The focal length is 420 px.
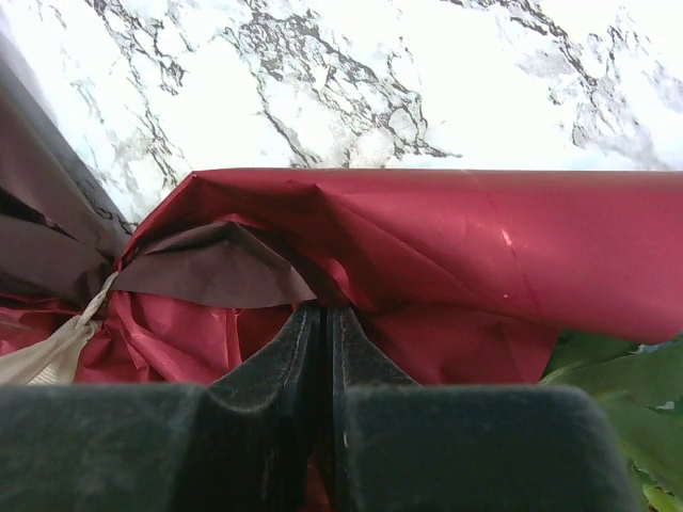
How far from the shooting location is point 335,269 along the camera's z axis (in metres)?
0.14

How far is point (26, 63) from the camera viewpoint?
16.9 centimetres

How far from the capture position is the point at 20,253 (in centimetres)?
13.0

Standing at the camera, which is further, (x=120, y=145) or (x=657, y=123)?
(x=120, y=145)

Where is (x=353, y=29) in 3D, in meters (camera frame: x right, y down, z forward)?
(0.003, -0.083, 0.150)

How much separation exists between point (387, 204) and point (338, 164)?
0.191ft

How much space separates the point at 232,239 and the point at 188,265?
0.02 m

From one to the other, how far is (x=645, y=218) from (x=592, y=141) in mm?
62

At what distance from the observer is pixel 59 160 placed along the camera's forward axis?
0.17 m

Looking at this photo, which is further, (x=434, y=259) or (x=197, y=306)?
(x=197, y=306)

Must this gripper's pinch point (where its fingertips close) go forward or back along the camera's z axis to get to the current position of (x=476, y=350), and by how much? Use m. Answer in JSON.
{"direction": "back", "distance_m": 0.022}

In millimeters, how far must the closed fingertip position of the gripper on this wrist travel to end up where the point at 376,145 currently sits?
64

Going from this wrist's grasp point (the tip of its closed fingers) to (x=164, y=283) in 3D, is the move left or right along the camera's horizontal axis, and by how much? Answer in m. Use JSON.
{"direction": "left", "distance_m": 0.054}

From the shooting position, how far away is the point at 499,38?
144 mm

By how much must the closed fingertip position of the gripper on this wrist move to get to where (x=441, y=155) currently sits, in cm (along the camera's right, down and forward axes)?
(4.1, -5.7, 0.2)

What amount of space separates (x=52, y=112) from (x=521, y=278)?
0.618ft

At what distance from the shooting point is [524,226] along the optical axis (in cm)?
9.5

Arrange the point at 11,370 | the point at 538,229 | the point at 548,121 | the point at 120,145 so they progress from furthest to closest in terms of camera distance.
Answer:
1. the point at 120,145
2. the point at 548,121
3. the point at 11,370
4. the point at 538,229

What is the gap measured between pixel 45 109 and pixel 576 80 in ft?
0.67

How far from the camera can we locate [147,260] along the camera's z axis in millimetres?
142

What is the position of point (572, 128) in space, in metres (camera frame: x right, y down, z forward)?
(0.079, -0.045, 0.144)

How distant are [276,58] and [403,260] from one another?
0.10m

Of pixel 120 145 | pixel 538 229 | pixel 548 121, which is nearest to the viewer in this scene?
pixel 538 229

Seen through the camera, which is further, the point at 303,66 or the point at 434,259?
the point at 303,66

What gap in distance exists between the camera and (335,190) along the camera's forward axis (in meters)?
0.11

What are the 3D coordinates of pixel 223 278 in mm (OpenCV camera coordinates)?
(-40, 7, 139)

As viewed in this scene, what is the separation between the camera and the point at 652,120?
5.51 inches
